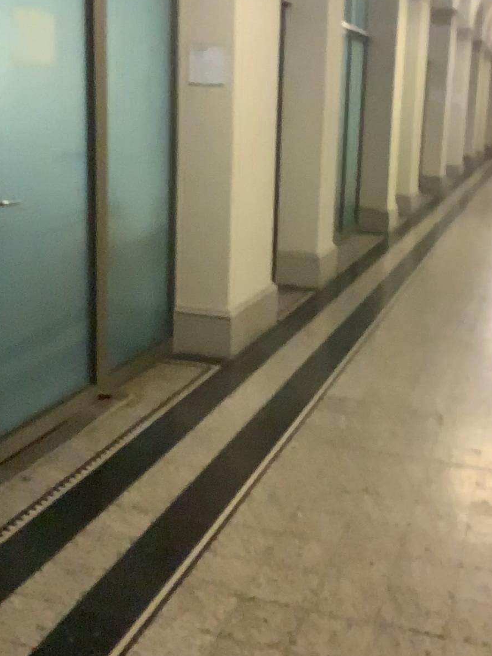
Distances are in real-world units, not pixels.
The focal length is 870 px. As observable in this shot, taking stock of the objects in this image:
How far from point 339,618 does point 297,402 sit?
1.81m

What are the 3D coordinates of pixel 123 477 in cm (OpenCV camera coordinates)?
(-47, 58, 349)

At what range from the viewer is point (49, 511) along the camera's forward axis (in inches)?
126

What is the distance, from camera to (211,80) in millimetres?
4697

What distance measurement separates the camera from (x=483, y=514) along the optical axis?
10.5ft

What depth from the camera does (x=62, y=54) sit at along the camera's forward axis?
3.69m

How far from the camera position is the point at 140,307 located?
4644 millimetres

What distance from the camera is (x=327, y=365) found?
4877 millimetres

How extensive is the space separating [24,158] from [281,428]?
1.64 metres

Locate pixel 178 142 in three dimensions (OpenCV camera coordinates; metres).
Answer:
(-0.38, -1.03, 4.74)

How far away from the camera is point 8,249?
343 cm

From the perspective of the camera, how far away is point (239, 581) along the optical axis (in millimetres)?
2767

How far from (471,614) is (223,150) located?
296cm

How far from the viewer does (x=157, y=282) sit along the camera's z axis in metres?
4.77

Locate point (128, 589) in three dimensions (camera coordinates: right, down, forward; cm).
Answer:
(-35, 78, 270)
